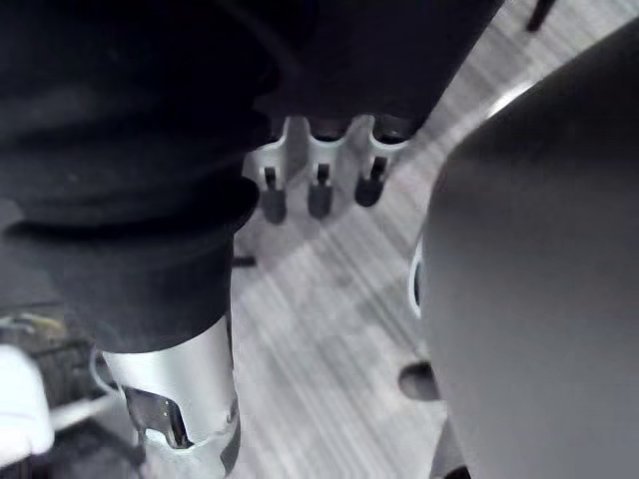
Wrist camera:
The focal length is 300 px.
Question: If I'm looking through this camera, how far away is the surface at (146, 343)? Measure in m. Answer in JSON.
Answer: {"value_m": 0.060}

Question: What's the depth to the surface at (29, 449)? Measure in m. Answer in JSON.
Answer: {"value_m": 0.599}

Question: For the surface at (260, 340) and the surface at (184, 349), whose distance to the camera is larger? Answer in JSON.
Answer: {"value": "surface at (260, 340)"}

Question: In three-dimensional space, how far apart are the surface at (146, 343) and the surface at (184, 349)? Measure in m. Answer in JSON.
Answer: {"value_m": 0.008}

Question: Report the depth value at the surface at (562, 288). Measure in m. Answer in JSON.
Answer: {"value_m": 0.062}

